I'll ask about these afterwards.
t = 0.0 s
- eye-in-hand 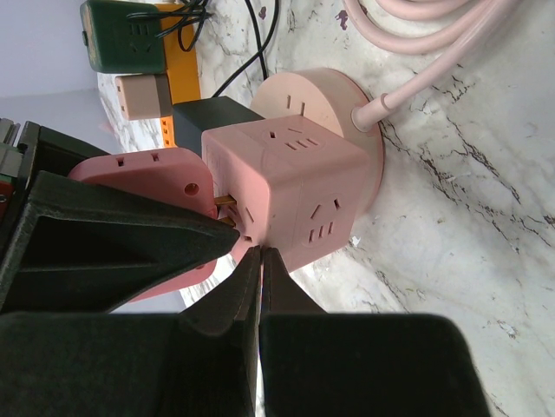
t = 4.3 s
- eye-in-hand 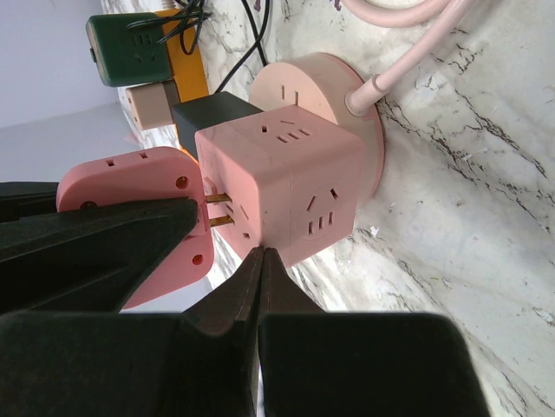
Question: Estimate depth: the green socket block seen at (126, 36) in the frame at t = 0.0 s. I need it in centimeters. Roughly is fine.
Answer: 29 cm

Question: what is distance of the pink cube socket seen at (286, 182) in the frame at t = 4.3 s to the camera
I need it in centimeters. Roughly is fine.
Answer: 14 cm

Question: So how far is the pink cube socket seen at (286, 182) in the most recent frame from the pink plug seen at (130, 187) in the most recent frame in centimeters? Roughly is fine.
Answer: 6 cm

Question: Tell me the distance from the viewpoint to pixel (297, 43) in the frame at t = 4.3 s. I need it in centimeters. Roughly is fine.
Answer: 21 cm

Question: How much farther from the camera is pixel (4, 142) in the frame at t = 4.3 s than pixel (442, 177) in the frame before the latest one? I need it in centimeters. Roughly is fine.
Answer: 57 cm

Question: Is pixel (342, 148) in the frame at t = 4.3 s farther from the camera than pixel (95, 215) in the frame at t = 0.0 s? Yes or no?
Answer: yes

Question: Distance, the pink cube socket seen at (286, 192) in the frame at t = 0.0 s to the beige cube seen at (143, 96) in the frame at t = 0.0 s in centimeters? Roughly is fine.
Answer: 25 cm

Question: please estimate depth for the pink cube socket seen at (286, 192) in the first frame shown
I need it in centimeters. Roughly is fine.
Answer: 13 cm

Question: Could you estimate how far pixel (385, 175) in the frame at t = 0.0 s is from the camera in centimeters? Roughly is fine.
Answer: 19 cm

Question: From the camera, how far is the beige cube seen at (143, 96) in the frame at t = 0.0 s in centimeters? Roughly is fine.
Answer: 32 cm

